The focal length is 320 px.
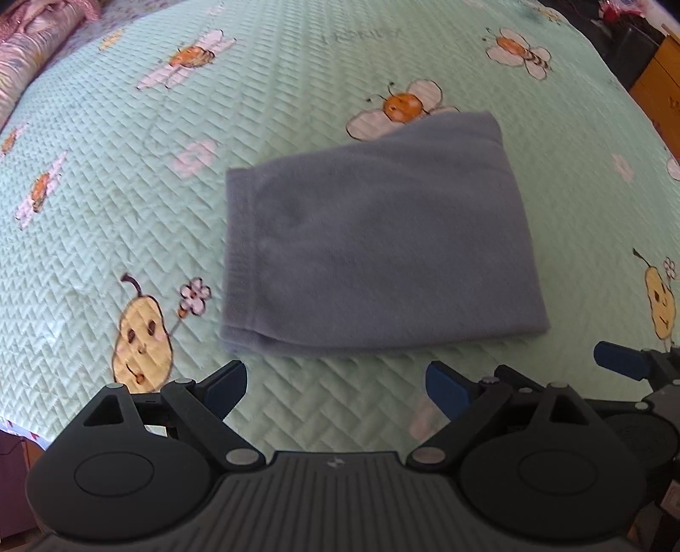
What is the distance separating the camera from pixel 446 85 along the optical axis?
1.093 feet

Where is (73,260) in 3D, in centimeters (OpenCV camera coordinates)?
(-31.3, -3.2, 28.2)

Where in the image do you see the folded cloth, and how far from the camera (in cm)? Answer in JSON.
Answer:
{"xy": [374, 242], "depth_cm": 22.6}

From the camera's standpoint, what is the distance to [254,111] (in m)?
0.326

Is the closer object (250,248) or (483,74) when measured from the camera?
(250,248)

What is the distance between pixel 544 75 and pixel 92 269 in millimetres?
704

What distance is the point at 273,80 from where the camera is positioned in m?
0.346

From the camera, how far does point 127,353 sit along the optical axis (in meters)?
0.245

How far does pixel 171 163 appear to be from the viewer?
30.9 cm

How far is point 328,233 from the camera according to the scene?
0.228 m

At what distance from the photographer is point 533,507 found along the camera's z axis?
40mm

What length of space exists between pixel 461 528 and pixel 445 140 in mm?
284

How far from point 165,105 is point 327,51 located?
247 millimetres

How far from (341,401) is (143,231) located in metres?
0.259

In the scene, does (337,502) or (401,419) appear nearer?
(337,502)

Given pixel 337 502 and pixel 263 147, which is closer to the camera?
pixel 337 502

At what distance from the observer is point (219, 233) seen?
0.278m

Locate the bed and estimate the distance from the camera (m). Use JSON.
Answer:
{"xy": [298, 85], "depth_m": 0.338}

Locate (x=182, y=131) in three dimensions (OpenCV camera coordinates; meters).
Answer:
(-0.189, -0.193, 0.326)
